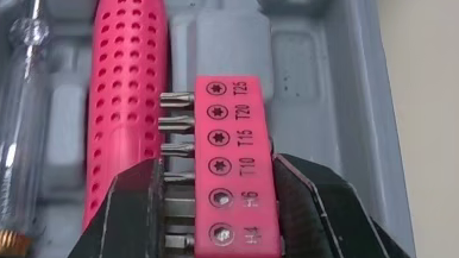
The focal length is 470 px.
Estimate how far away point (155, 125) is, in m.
0.13
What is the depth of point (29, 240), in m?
0.12
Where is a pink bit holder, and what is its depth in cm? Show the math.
Location: (239, 142)
Opposite edges: (194, 175), (272, 175)
Size in the image = 272 - 194 = 78 px
True size ≈ 1.6 cm
Distance = focal length · true size / size in the image = 470 · 1.6 / 78 = 9.6 cm
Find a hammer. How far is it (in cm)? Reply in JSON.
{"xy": [127, 65], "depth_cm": 12.8}
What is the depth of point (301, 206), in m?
0.08
